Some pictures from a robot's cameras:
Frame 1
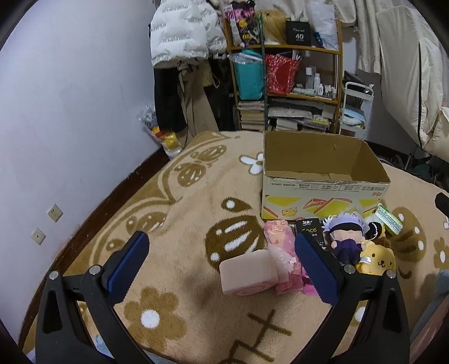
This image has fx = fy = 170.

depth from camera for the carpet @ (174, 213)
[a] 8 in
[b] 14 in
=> b
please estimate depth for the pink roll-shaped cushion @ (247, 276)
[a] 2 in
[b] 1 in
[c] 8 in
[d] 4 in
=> c
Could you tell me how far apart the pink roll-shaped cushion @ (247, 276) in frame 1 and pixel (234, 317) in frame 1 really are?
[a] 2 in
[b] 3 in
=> b
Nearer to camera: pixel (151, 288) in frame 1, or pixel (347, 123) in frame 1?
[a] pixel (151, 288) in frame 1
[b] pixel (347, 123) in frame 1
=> a
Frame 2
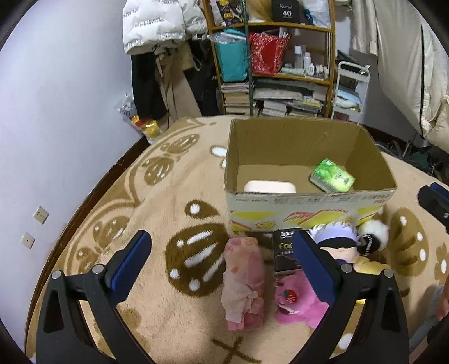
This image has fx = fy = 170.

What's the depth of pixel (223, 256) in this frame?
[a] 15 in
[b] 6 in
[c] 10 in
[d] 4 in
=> c
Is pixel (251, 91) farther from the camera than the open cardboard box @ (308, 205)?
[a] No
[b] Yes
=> b
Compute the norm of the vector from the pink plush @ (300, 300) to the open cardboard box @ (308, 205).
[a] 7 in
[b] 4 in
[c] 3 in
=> b
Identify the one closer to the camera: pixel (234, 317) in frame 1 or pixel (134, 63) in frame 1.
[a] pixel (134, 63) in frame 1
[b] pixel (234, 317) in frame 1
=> b
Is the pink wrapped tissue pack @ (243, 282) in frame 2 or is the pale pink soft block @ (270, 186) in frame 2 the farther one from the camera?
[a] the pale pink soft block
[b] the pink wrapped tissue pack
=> a
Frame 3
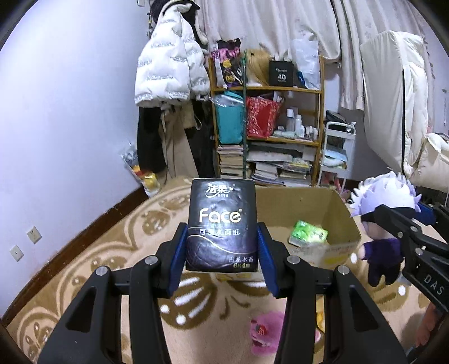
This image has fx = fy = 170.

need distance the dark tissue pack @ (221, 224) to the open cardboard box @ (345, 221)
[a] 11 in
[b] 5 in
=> a
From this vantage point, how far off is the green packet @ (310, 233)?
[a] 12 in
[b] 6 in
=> a
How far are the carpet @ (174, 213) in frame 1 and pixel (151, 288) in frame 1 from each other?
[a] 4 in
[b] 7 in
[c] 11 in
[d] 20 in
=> b
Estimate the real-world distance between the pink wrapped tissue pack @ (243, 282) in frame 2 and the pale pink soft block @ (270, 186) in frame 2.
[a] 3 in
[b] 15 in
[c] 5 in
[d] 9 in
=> c
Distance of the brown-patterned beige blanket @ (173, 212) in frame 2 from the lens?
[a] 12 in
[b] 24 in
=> a
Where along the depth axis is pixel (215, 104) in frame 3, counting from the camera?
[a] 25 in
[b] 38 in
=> b
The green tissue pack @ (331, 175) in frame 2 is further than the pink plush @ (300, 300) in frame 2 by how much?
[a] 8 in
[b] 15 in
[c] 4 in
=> c
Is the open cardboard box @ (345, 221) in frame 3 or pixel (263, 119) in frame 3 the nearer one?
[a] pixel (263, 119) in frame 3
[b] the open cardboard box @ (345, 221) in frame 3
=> b
